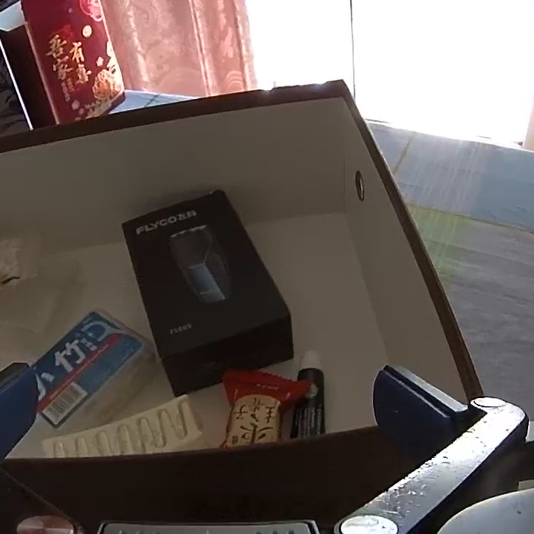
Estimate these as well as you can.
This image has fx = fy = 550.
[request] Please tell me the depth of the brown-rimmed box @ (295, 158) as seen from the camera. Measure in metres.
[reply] around 0.388 metres
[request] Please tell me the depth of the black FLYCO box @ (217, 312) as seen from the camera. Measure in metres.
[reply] around 0.320 metres
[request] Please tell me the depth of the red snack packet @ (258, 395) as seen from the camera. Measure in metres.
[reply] around 0.291 metres
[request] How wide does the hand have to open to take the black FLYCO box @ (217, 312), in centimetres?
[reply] around 7.7 centimetres
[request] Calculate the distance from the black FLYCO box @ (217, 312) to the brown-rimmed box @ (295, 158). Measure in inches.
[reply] around 5.2 inches
